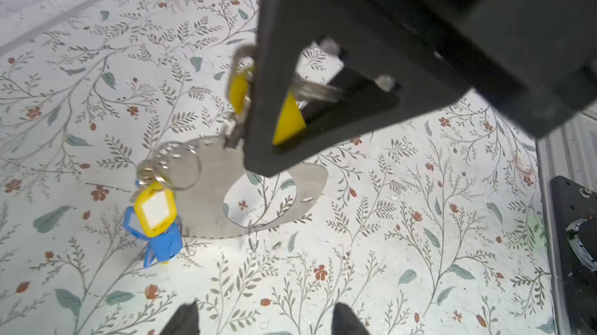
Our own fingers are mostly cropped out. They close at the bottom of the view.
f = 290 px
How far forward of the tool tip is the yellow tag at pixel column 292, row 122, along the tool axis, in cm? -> 4.6 centimeters
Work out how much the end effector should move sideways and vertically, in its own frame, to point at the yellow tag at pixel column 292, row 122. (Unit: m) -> right 0.013 meters, up 0.046 meters
